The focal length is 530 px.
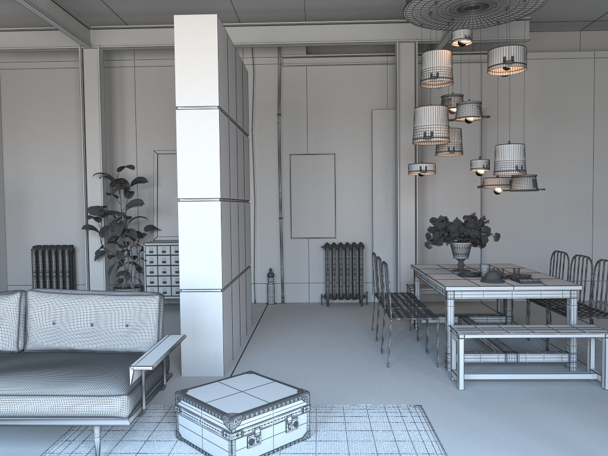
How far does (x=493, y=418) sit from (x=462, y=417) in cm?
22

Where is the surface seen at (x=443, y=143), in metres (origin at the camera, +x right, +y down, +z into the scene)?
(1.59, -0.96, 6.01)

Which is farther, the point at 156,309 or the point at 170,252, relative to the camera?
the point at 170,252

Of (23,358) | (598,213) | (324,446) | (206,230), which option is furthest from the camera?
(598,213)

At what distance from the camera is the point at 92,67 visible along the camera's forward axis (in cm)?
768

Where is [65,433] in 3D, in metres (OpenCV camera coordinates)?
(-1.64, 1.41, 3.62)

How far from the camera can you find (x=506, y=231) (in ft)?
27.1

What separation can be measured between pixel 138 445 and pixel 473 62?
7.17 meters

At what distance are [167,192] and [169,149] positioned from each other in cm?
67

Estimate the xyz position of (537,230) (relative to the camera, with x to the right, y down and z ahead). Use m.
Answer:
(3.65, 0.04, 8.24)

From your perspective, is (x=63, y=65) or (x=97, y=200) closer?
(x=97, y=200)

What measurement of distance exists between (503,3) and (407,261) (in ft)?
11.8

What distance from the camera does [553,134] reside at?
8169mm

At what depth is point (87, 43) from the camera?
748cm

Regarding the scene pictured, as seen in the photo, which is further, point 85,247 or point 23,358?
point 85,247

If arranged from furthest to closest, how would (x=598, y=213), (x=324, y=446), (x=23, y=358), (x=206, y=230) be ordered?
(x=598, y=213) > (x=206, y=230) > (x=23, y=358) > (x=324, y=446)

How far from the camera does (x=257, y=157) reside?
8315 mm

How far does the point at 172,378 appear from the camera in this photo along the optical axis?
4.74m

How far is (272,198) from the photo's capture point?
27.3 feet

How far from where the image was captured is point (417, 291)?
6466mm

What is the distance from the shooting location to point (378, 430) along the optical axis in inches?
141

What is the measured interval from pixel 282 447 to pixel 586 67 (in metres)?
7.62

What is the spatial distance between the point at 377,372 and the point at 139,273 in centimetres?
492
